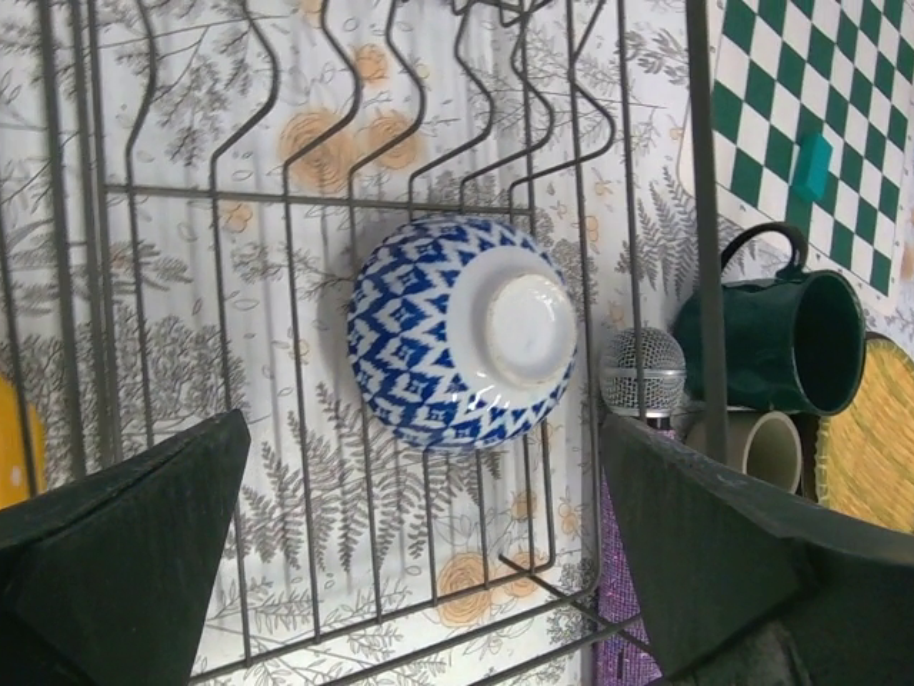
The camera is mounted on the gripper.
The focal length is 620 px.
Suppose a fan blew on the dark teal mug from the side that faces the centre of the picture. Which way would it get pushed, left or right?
right
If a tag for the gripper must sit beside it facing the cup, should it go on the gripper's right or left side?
right
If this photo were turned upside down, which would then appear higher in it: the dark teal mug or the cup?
the cup
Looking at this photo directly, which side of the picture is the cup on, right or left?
right
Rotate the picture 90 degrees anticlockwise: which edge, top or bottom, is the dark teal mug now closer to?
top
